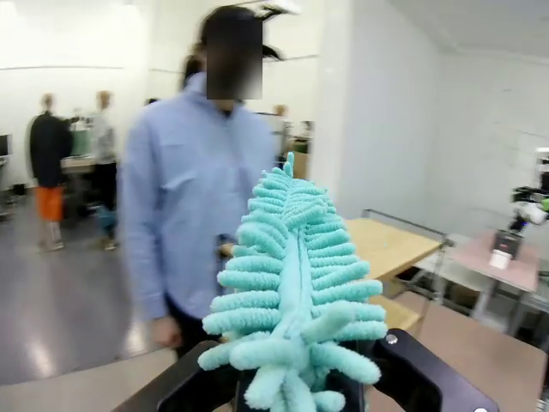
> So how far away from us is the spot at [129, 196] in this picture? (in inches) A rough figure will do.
27 in
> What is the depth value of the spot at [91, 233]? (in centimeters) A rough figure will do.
331 cm
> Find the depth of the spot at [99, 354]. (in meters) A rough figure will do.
1.61 m
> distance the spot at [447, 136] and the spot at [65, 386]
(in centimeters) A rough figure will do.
390 cm
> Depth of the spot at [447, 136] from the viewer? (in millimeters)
2922 mm
